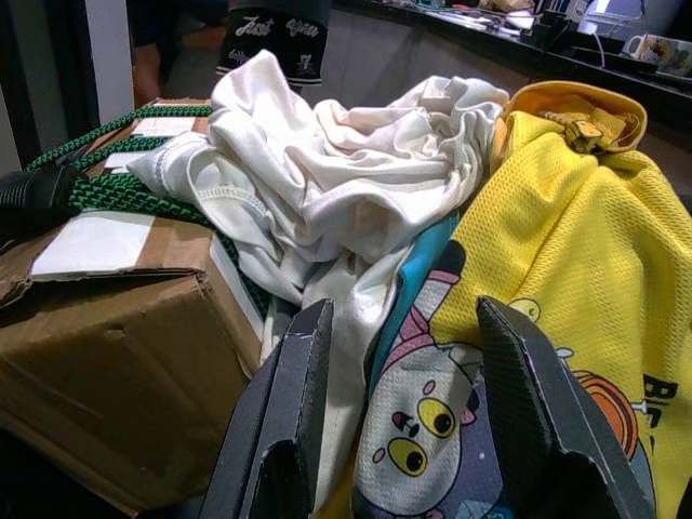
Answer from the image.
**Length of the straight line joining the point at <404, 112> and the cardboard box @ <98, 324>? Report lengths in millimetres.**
approximately 166 millimetres

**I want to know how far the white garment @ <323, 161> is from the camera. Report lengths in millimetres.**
approximately 193 millimetres

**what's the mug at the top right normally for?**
drinking hot drinks

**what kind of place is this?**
indoors, a cluttered work area

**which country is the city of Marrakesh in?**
Morocco

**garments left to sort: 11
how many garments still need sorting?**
11 garments

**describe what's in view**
A dark two-fingered gripper is in front of a heap of white and yellow clothes with a cartoon print, next to a worn cardboard box and some green cord.

